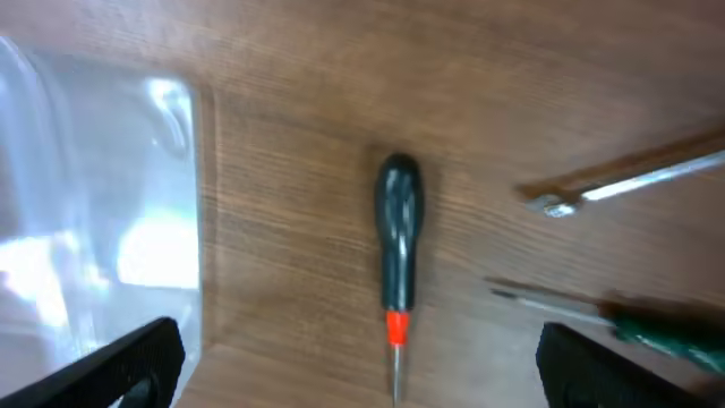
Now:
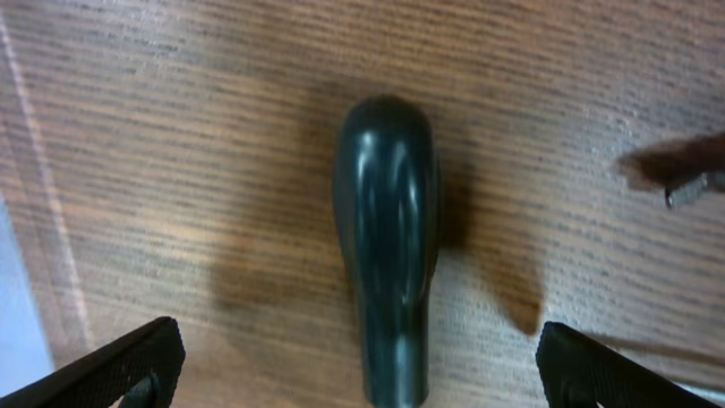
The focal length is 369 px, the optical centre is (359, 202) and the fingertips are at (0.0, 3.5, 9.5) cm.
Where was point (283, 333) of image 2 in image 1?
[335, 274]
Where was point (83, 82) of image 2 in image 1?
[251, 137]
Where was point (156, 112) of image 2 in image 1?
[285, 152]
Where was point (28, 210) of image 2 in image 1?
[204, 198]
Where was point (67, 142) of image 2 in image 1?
[234, 164]
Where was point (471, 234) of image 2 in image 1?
[438, 220]
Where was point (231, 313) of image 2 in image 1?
[306, 261]
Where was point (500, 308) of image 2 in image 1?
[454, 262]
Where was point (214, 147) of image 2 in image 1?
[311, 170]
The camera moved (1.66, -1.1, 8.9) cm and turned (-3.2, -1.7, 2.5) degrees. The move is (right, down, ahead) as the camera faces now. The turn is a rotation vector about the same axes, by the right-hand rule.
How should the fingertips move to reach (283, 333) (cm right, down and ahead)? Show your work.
In image 1: (335, 274)
Lens distortion: small
Without the rotation = (335, 274) rotated by (3.2, 1.7, -2.5) degrees = (349, 253)
Parallax in y = 253 - 333 = -80 px
Pixels from centre = 253 - 202 = 51 px
Depth = (focal length × move down - pixels from centre × move ahead) / parallax = (369 × (-1.1) - 51 × 8.9) / (-80) = (-405.9 - 453.9) / (-80) = -859.8 / (-80) = 10.7 cm
Right of the camera = (x - centre x) × depth / focal length = (283 - 359) × 10.7 / 369 = -2.2 cm
Down from the camera = (y - centre y) × depth / focal length = (333 - 202) × 10.7 / 369 = 3.8 cm
Offset = (right, down, depth) - fingertips = (-2.2, 3.8, 10.7) - (0.0, 3.5, 9.5) = (-2.2, 0.3, 1.2) cm
Would the fingertips close on that exact spot? maybe
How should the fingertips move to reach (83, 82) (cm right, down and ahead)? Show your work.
In image 1: (251, 137)
Lens distortion: small
Without the rotation = (251, 137) rotated by (3.2, 1.7, -2.5) degrees = (258, 121)
Parallax in x = 258 - 83 = 175 px
Pixels from centre = 258 - 359 = -101 px
Depth = (focal length × move right - pixels from centre × move ahead) / parallax = (369 × 1.66 - (-101) × 8.9) / 175 = (612.54 - (-898.9)) / 175 = 1511.44 / 175 = 8.6 cm
Right of the camera = (x - centre x) × depth / focal length = (83 - 359) × 8.6 / 369 = -6.4 cm
Down from the camera = (y - centre y) × depth / focal length = (82 - 202) × 8.6 / 369 = -2.8 cm
Offset = (right, down, depth) - fingertips = (-6.4, -2.8, 8.6) - (0.0, 3.5, 9.5) = (-6.4, -6.3, -0.9) cm
Would the fingertips close on that exact spot? no
